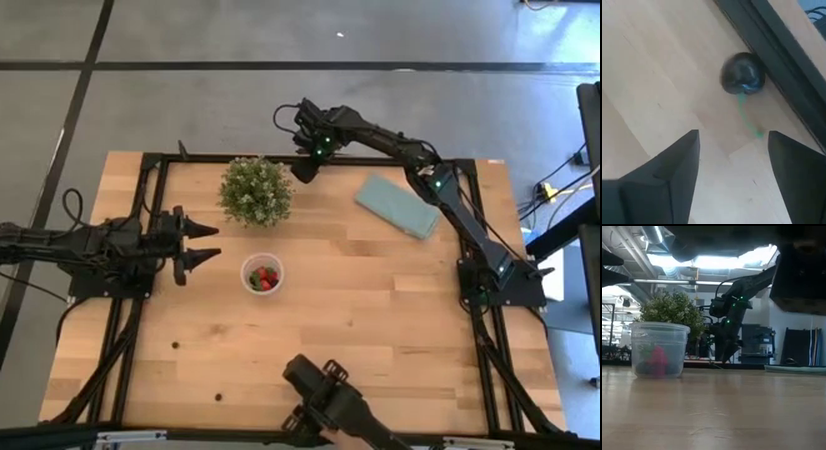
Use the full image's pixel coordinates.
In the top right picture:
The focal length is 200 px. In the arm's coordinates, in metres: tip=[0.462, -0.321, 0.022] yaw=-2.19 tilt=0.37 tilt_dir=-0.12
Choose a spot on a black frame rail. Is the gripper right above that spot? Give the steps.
Black frame rail: pixel (795, 81)
Spot straight below the gripper: (735, 140)
Offset right in the picture ≈ 0.032 m
Offset up in the picture ≈ 0.034 m
Picture right, in the arm's axes = (cos(yaw), sin(yaw)) = (cos(-2.19), sin(-2.19)) = (-0.580, -0.814)
Picture up, in the arm's axes = (-sin(yaw), cos(yaw)) = (0.814, -0.580)
Move = offset right × picture right + offset up × picture up = 0.032 × (-0.580, -0.814) + 0.034 × (0.814, -0.580) = (0.009, -0.046) m
Goal = tip + move = (0.462, -0.321) + (0.009, -0.046) = (0.471, -0.367) m
Length of the move = √(0.009² + (-0.046)²) = 0.047 m
Lined up (within 0.02 m)? 0.047 ≥ 0.02, so no
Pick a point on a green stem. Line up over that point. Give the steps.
Green stem: pixel (744, 116)
Spot straight below the gripper: (735, 140)
Offset right in the picture ≈ 0.006 m
Offset up in the picture ≈ 0.015 m
Picture right, in the arm's axes = (cos(yaw), sin(yaw)) = (cos(-2.19), sin(-2.19)) = (-0.580, -0.814)
Picture up, in the arm's axes = (-sin(yaw), cos(yaw)) = (0.814, -0.580)
Move = offset right × picture right + offset up × picture up = 0.006 × (-0.580, -0.814) + 0.015 × (0.814, -0.580) = (0.009, -0.014) m
Goal = tip + move = (0.462, -0.321) + (0.009, -0.014) = (0.471, -0.335) m
Length of the move = √(0.009² + (-0.014)²) = 0.017 m
Lined up before the move (within 0.02 m)? 0.017 < 0.02, so yes
